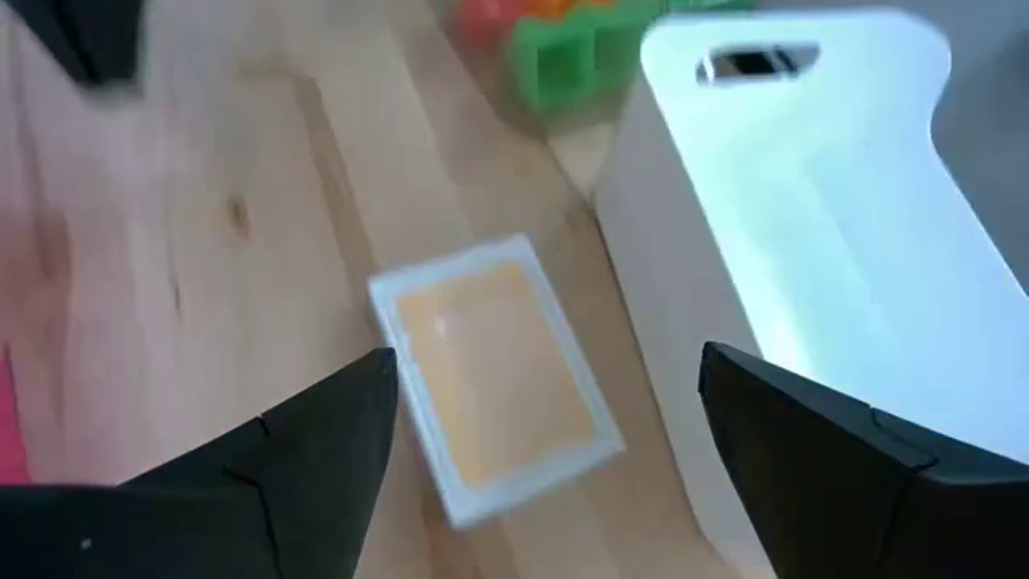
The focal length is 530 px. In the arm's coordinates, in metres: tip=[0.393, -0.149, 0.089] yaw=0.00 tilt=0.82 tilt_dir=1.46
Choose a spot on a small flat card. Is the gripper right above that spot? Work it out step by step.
Small flat card: at (494, 375)
Spot straight below the gripper: (513, 441)
Gap right in the picture: about -0.008 m
Gap up in the picture: about 0.024 m
Picture right, in the arm's axes = (cos(yaw), sin(yaw)) = (cos(0.00), sin(0.00)) = (1.000, 0.000)
Picture up, in the arm's axes = (-sin(yaw), cos(yaw)) = (0.000, 1.000)
Move = gap right * picture right + gap up * picture up = -0.008 * (1.000, 0.000) + 0.024 * (0.000, 1.000) = (-0.008, 0.024) m
New position = tip + move = (0.393, -0.149) + (-0.008, 0.024) = (0.385, -0.125) m
Length of the move = sqrt((-0.008)^2 + 0.024^2) = 0.025 m
Lined up (within 0.02 m)? 0.025 >= 0.02, so no
